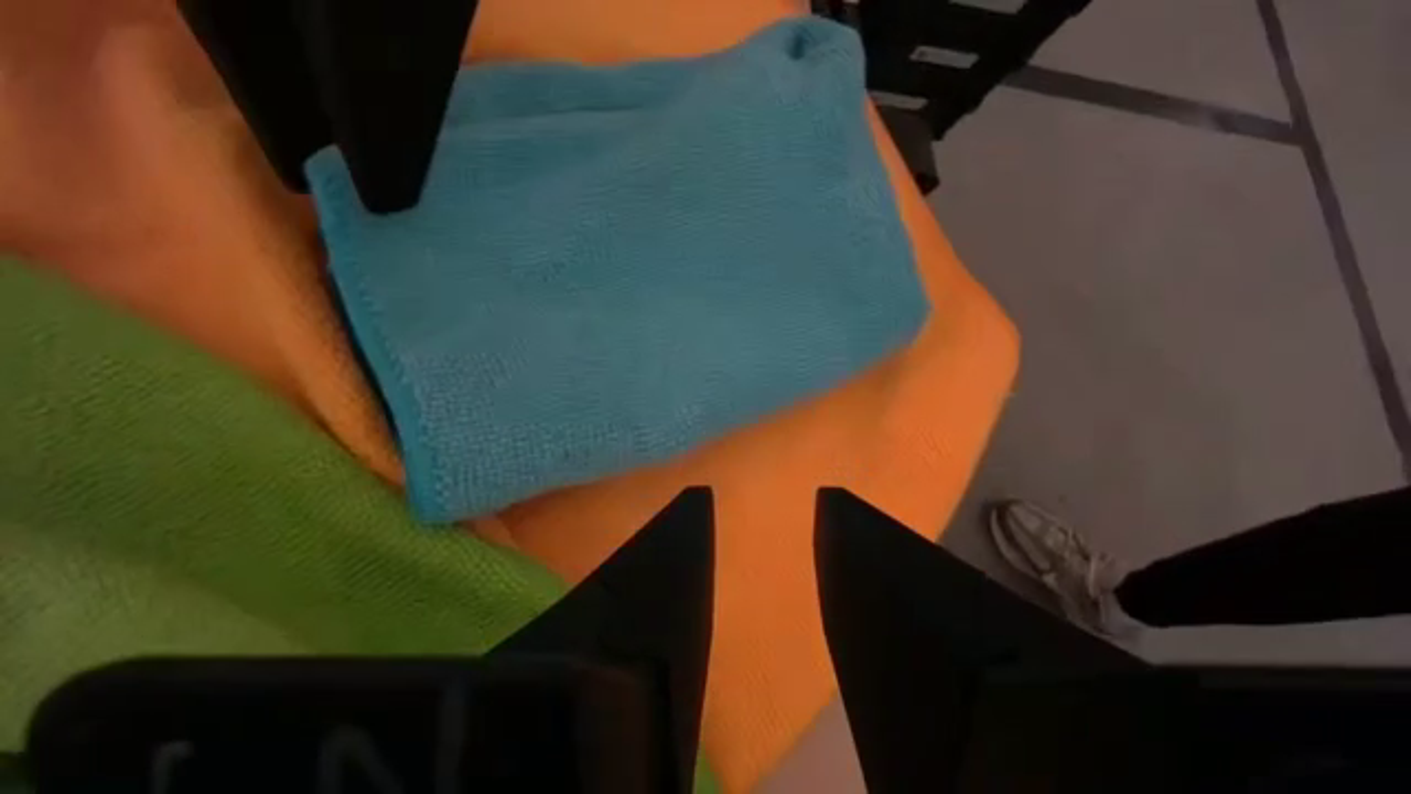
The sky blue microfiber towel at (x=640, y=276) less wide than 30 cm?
Yes
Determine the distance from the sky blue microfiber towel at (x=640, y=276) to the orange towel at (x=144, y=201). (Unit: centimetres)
Approximately 12.6 cm
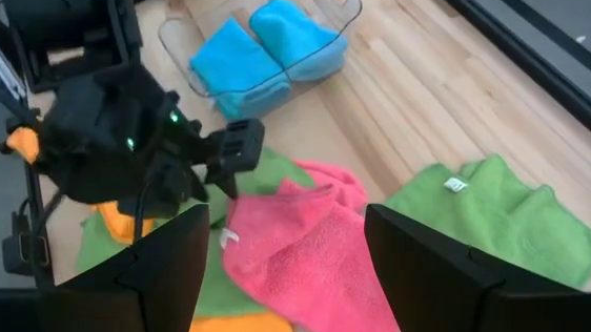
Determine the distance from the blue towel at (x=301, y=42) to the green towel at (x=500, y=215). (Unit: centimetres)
Approximately 33.7 cm
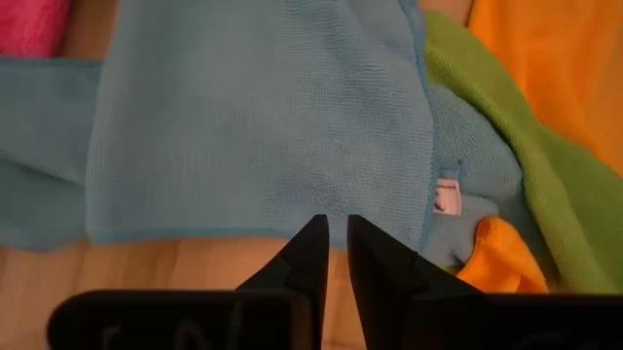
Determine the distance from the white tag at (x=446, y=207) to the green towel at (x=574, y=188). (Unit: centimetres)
Approximately 15.5 cm
